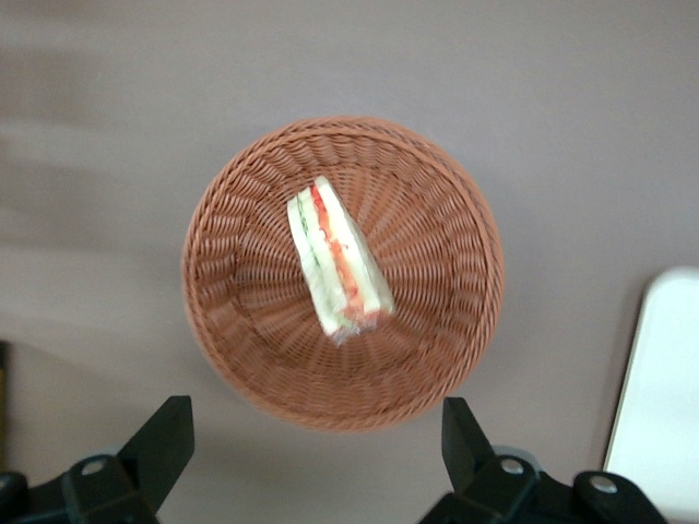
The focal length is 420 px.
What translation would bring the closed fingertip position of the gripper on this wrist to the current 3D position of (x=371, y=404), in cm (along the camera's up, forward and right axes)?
(-8.4, 25.8, 3.1)

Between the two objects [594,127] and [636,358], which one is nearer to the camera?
[594,127]

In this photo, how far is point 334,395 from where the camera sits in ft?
1.413

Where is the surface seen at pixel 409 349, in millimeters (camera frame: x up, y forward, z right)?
(-85, 436, 58)

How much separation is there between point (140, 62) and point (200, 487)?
459 millimetres

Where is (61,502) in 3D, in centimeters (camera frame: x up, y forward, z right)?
(-5.3, 9.5, -6.6)

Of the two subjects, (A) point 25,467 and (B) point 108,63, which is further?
(A) point 25,467

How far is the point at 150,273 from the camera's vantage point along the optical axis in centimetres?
44.4

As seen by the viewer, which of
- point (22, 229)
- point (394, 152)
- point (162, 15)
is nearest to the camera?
point (394, 152)

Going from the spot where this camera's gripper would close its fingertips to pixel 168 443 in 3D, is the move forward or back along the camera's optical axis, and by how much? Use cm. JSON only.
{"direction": "back", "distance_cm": 3.5}

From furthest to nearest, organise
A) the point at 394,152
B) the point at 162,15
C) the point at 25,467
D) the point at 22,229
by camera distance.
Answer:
the point at 25,467, the point at 22,229, the point at 162,15, the point at 394,152

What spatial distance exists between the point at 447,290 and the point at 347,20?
0.279 m

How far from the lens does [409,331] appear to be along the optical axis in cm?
43.3

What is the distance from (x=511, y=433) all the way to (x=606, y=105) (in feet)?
1.163

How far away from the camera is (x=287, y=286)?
0.427m

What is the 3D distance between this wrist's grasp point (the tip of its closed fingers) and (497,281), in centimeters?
26.2

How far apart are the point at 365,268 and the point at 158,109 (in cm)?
27.1

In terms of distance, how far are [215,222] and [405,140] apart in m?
0.186

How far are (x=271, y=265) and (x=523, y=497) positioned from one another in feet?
1.173

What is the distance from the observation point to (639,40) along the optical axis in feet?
1.314

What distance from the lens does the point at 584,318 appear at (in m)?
0.445

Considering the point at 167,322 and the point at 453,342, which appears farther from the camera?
the point at 167,322

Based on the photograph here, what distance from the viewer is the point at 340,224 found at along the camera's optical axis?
350 mm

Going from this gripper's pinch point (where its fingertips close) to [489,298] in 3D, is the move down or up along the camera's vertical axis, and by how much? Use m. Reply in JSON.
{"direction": "up", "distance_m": 0.025}

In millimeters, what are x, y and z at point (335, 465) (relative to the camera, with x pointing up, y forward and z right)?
(-223, 476, -19)

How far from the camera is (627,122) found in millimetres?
412

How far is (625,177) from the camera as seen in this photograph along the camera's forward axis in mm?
421
